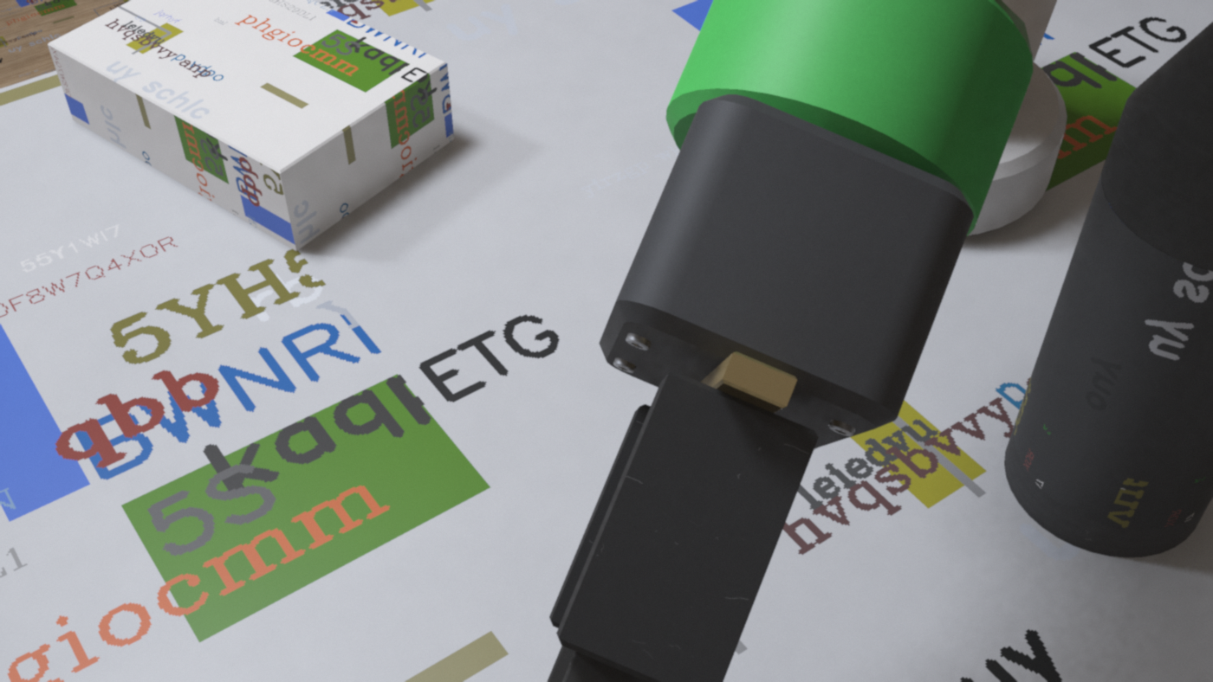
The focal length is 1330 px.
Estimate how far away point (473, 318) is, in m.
0.502
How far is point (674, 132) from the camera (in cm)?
28.5
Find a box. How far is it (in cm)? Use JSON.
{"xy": [258, 104], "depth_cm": 52.9}
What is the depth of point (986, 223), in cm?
53.0
